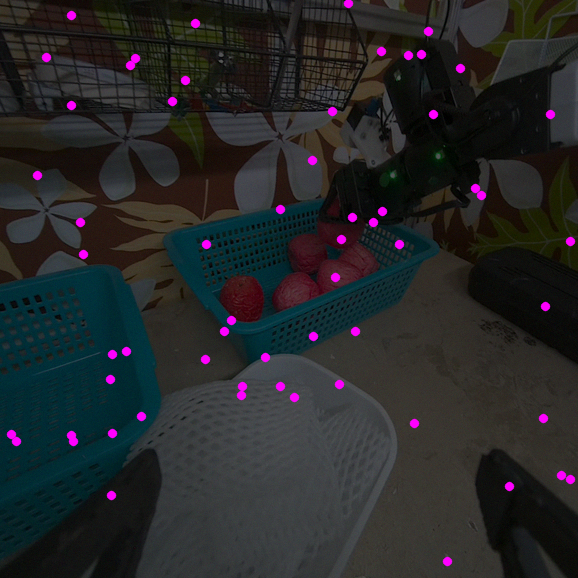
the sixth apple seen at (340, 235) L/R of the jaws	right
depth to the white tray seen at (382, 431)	270 mm
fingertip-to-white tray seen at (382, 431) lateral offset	50 mm to the right
